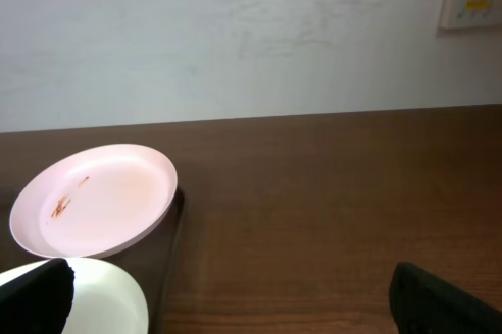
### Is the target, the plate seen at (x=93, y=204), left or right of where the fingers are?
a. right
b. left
b

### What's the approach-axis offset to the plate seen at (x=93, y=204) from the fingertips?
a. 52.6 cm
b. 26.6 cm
b

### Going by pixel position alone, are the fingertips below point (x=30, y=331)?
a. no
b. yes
a

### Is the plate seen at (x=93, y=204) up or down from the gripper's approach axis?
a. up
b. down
b

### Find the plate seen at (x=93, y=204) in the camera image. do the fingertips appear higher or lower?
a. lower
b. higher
a

